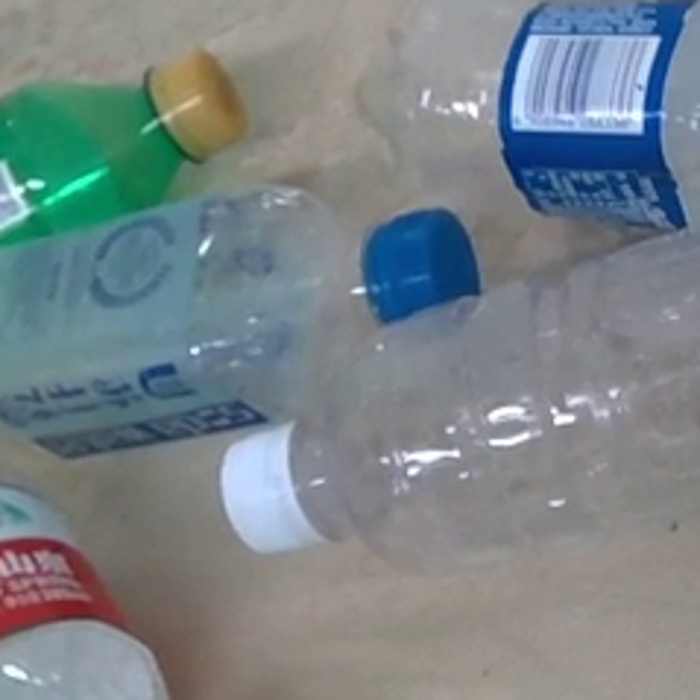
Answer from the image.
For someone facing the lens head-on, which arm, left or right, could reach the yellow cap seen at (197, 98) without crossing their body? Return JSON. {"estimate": "right"}
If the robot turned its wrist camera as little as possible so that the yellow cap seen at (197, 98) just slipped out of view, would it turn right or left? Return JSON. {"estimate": "right"}
